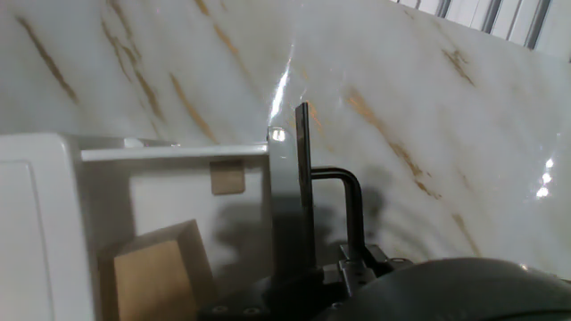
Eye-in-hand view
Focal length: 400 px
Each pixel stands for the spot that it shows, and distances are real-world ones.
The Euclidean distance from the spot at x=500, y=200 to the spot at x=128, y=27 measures 0.375 meters.
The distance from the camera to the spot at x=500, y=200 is 0.385 meters.
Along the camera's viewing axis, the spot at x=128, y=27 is 0.352 meters out.
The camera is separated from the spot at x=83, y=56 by 0.350 meters.
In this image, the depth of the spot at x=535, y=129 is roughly 0.384 meters.
